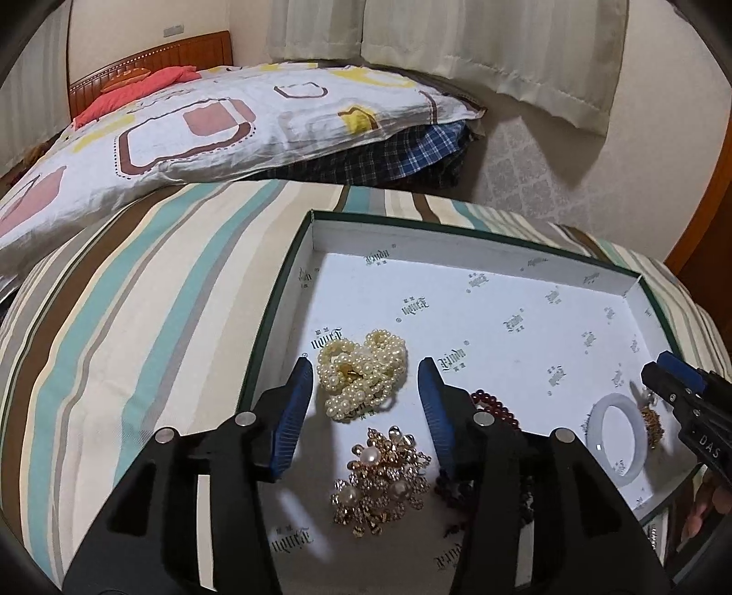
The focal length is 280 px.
Input: The gold pearl brooch at pixel (382,481) and the bed at pixel (183,119): which of them is farther from the lens? Reply in plain English.
Output: The bed is farther.
Input: The striped cloth at pixel (137,321) and pixel (236,151): which of them is farther from the lens? Reply in plain English.
Output: Pixel (236,151) is farther.
Input: Pixel (526,195) and pixel (381,93): which of them is farther from the lens? Reply in plain English.
Output: Pixel (526,195) is farther.
Input: Pixel (153,279) and pixel (142,229): which of them is farther from the lens? Reply in plain English.
Output: Pixel (142,229) is farther.
Input: Pixel (330,186) and pixel (305,140): which of them is farther from the lens? Reply in plain English.
Output: Pixel (305,140) is farther.
